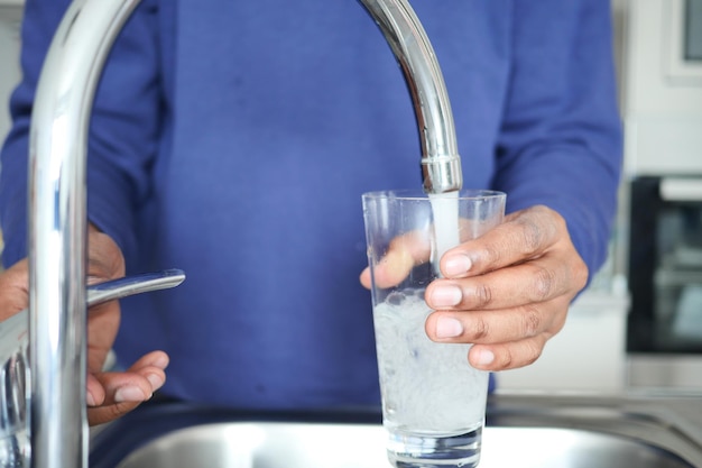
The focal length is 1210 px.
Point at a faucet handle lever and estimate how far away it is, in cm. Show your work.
Location: (134, 285)
Endpoints: (88, 295), (184, 274)
Apparent size = √((184 - 88)² + (295 - 274)²) = 98 px
True size ≈ 4.9 cm
Distance from the camera = focal length · true size / apparent size = 1210 · 4.9 / 98 = 60.5 cm
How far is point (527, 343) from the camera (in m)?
0.799
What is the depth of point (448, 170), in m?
0.707
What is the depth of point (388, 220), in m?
0.741
